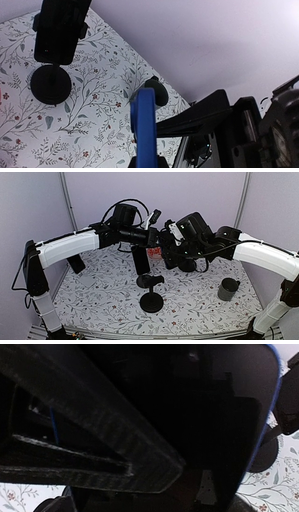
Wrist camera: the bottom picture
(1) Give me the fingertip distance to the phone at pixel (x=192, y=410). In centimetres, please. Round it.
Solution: Approx. 6 cm
